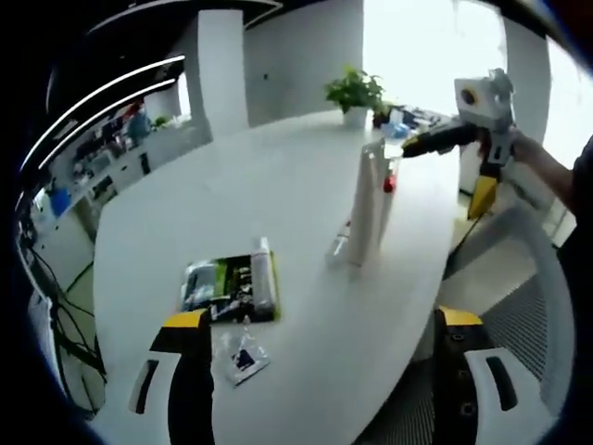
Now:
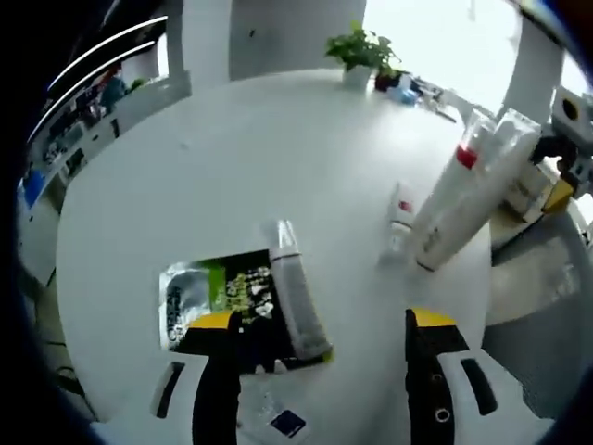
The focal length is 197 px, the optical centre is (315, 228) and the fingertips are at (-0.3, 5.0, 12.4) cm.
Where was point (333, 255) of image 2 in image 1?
[294, 257]
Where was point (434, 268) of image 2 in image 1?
[360, 264]
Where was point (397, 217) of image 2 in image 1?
[342, 232]
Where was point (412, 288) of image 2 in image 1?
[346, 278]
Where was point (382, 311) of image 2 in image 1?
[321, 292]
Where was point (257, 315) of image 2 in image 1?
[240, 290]
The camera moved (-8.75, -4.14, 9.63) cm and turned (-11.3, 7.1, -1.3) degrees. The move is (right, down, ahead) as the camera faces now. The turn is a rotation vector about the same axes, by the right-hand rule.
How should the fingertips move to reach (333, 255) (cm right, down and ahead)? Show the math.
Same point in image 1: (294, 257)
Lens distortion: small
Corrected for the turn = (294, 257) rotated by (11.3, -7.1, 1.3) degrees = (269, 217)
Shift in x = 269 - 333 = -64 px
Pixels from centre = 269 - 315 = -46 px
Depth = (focal length · move right - pixels from centre · move ahead) / shift = (197 · (-8.75) - (-46) · 9.63) / (-64) = (-1723.75 - (-442.98)) / (-64) = -1280.77 / (-64) = 20.0 cm
Right of the camera = (x - centre x) · depth / focal length = (333 - 315) · 20.0 / 197 = 1.8 cm
Down from the camera = (y - centre y) · depth / focal length = (255 - 228) · 20.0 / 197 = 2.7 cm
From the fingertips = (right, down, depth) - fingertips = (1.8, 2.7, 20.0) - (-0.3, 5.0, 12.4) = (2.1, -2.3, 7.6) cm
Between the fingers? no
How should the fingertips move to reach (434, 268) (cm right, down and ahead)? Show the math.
Same point in image 1: (360, 264)
Lens distortion: too large to triangulate
Depth by eye ≈ 15.4 cm
Right of the camera ≈ 10.9 cm
Down from the camera ≈ 3.7 cm
From the fingertips = (right, down, depth) - fingertips = (10.9, 3.7, 15.4) - (-0.3, 5.0, 12.4) = (11.2, -1.3, 3.0) cm
Between the fingers? no
